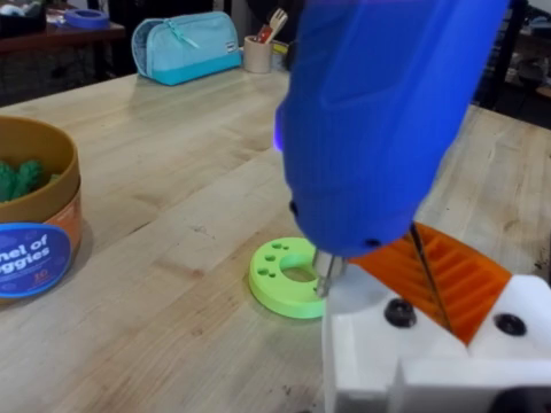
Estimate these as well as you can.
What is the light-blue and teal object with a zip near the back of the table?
It looks like a zipped pencil case or pouch.
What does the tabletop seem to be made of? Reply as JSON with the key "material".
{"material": "wood"}
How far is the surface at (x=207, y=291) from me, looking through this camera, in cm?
35.9 cm
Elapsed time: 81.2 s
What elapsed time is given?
81.2 s
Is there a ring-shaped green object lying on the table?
Yes, there is.
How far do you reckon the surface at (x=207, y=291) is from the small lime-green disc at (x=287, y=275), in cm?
7.0 cm
